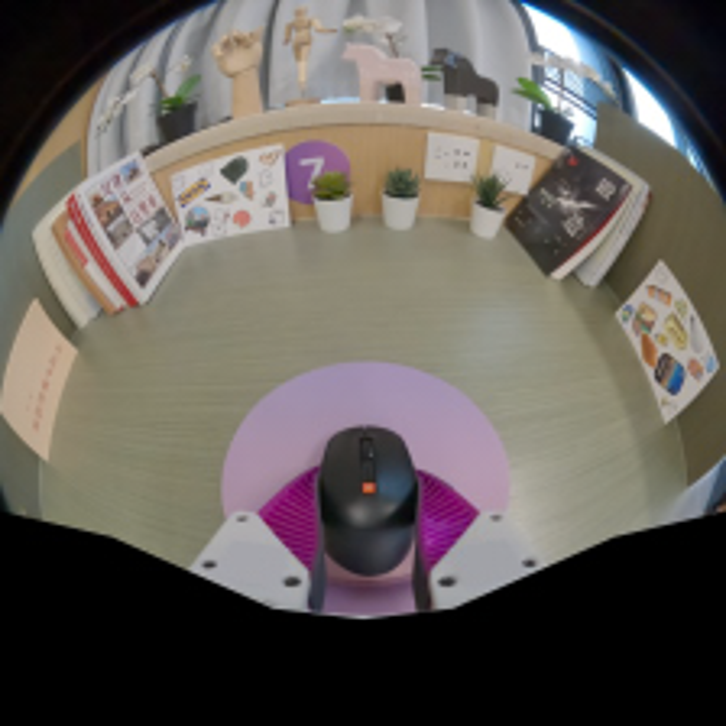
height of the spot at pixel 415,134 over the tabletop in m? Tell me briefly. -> It's 0.156 metres up.
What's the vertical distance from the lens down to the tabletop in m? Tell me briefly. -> It's 0.218 metres up.
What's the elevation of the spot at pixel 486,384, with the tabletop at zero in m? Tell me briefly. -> Its height is 0.000 metres.
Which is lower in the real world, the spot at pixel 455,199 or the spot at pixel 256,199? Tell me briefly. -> The spot at pixel 455,199 is lower.
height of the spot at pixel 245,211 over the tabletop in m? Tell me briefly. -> Its height is 0.041 metres.
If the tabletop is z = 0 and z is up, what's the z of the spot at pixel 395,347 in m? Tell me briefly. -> It's 0.000 metres up.
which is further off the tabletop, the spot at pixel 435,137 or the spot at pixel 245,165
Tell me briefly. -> The spot at pixel 435,137 is higher.
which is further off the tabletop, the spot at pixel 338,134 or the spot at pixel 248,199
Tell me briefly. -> The spot at pixel 338,134 is higher.
